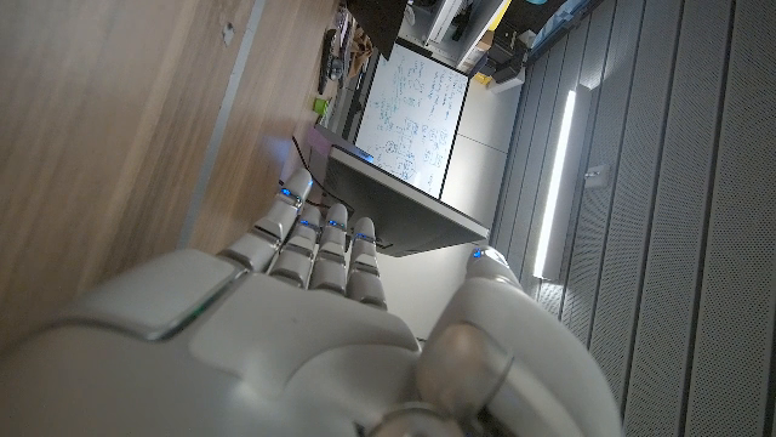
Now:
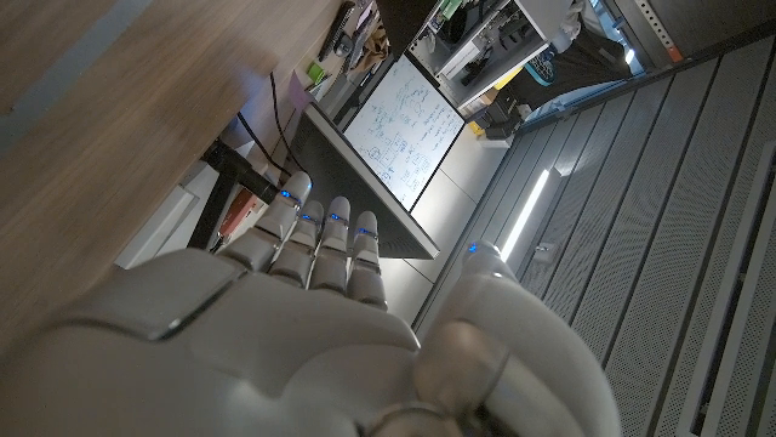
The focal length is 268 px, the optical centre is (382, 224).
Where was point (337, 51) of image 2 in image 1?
[332, 77]
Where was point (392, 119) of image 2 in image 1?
[396, 107]
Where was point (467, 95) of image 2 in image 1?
[462, 49]
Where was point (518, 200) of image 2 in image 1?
[550, 134]
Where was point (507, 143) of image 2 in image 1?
[519, 80]
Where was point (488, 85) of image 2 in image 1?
[481, 31]
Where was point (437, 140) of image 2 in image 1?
[446, 107]
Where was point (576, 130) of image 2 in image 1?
[593, 33]
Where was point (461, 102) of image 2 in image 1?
[459, 59]
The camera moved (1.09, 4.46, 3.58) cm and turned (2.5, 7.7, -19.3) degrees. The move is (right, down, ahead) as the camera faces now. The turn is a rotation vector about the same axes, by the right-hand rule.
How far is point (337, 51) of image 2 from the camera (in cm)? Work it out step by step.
In image 1: (332, 77)
Lens distortion: small, but non-square pixels can throw off triangulation
Depth: about 85.3 cm
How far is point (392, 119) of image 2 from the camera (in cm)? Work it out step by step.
In image 1: (396, 107)
Lens distortion: small, but non-square pixels can throw off triangulation
Depth: about 219.5 cm
